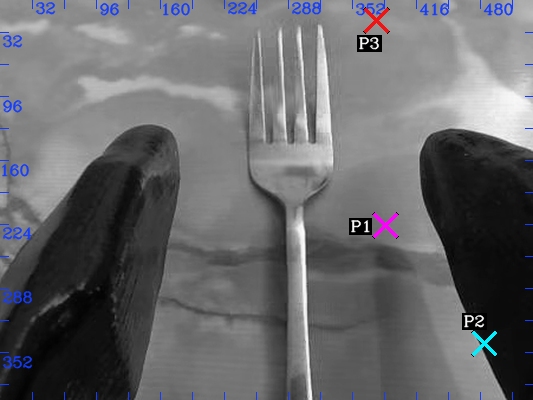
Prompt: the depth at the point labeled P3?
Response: 16.6 cm

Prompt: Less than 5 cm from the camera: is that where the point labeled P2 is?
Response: No

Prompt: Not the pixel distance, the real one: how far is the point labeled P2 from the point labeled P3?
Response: 11.5 cm

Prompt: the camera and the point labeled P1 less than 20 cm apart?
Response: Yes

